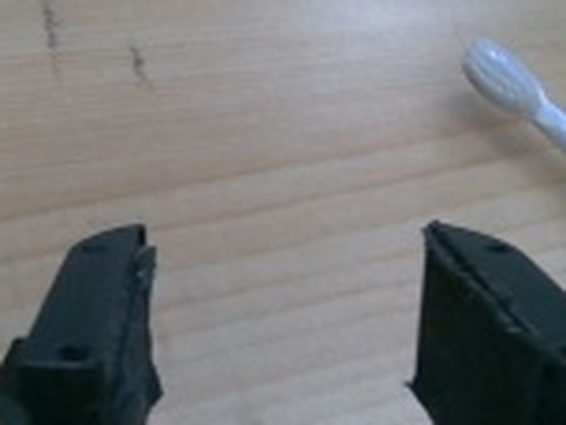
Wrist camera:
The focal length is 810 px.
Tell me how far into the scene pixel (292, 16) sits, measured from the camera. 0.231 m.
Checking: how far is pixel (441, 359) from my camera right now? 0.097 m.
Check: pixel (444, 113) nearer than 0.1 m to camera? No.
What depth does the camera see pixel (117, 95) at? 0.200 m.
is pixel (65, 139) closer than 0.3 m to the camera Yes.
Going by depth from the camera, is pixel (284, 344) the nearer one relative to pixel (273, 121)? Yes.
